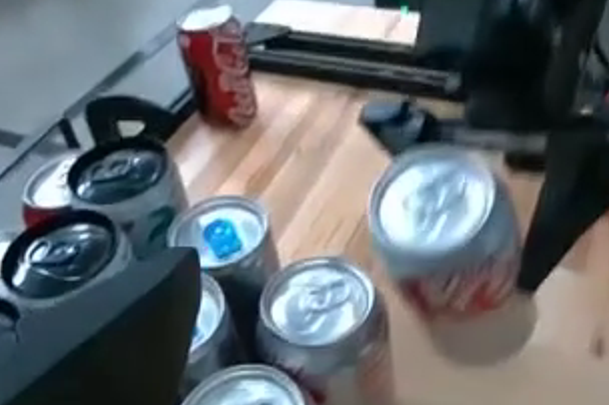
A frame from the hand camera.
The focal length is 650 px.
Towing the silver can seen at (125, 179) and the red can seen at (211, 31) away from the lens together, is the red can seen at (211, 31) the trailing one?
no
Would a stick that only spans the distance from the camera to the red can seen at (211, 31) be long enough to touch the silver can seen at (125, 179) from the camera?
yes
